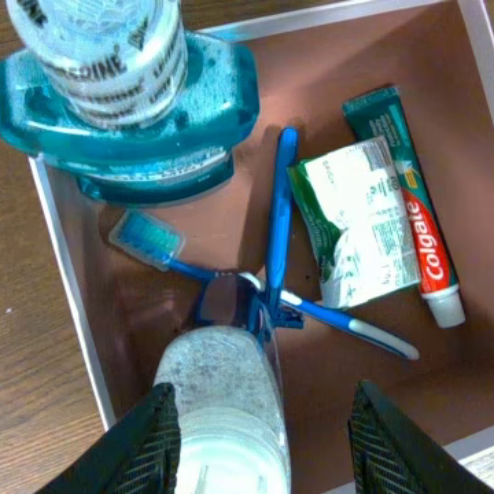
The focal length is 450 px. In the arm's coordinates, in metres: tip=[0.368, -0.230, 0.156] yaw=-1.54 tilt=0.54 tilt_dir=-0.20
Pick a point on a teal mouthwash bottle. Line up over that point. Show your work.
Teal mouthwash bottle: at (125, 93)
Going straight down, the gripper lands at: (226, 324)
Gap right in the image ≈ -0.030 m
Gap up in the image ≈ 0.065 m
Image right, in the arm's axes = (cos(yaw), sin(yaw)) = (cos(-1.54), sin(-1.54)) = (0.031, -1.000)
Image up, in the arm's axes = (-sin(yaw), cos(yaw)) = (1.000, 0.031)
Move = gap right · image right + gap up · image up = -0.030 · (0.031, -1.000) + 0.065 · (1.000, 0.031) = (0.064, 0.032) m
New position = tip + move = (0.368, -0.230) + (0.064, 0.032) = (0.432, -0.198) m
Distance to move = √(0.064² + 0.032²) = 0.072 m
Lined up to begin with (within 0.02 m)? 0.072 ≥ 0.02, so no
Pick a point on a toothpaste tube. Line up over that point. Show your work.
Toothpaste tube: at (372, 110)
Going straight down, the gripper lands at: (226, 324)
Gap right in the image ≈ 0.083 m
Gap up in the image ≈ 0.128 m
Image right, in the arm's axes = (cos(yaw), sin(yaw)) = (cos(-1.54), sin(-1.54)) = (0.031, -1.000)
Image up, in the arm's axes = (-sin(yaw), cos(yaw)) = (1.000, 0.031)
Move = gap right · image right + gap up · image up = 0.083 · (0.031, -1.000) + 0.128 · (1.000, 0.031) = (0.131, -0.079) m
New position = tip + move = (0.368, -0.230) + (0.131, -0.079) = (0.499, -0.309) m
Distance to move = √(0.131² + (-0.079)²) = 0.153 m
Lined up to begin with (within 0.02 m)? 0.153 ≥ 0.02, so no
